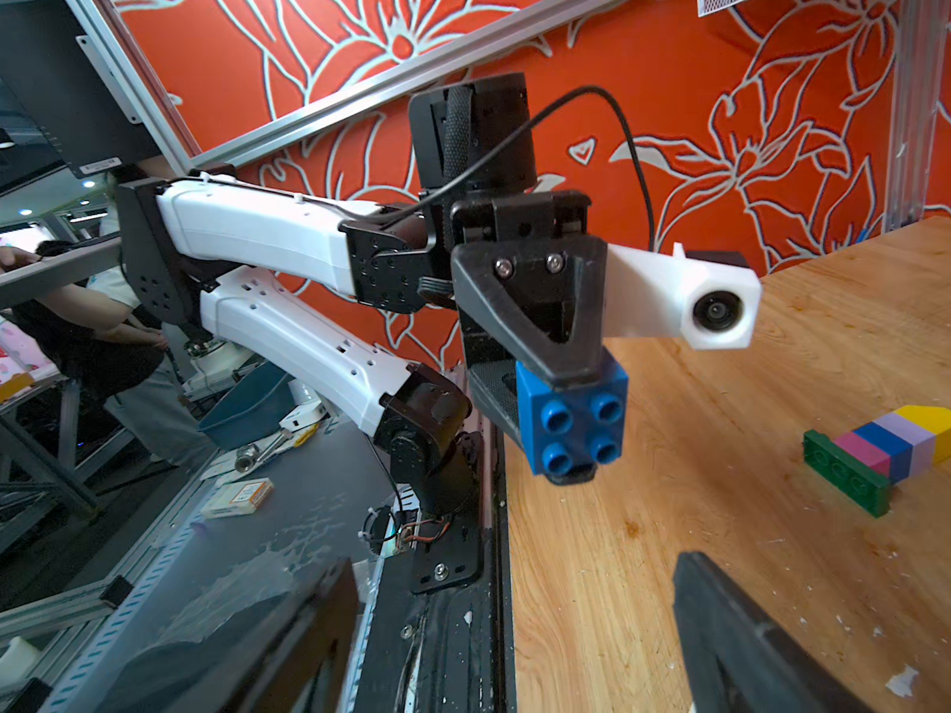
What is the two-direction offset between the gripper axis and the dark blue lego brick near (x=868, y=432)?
Right by 0.288 meters and down by 0.116 meters.
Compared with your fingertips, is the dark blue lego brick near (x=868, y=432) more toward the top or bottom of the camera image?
Top.
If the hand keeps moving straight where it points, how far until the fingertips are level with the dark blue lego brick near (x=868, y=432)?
About 0.203 meters.
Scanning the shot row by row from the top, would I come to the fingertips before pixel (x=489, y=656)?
Yes.
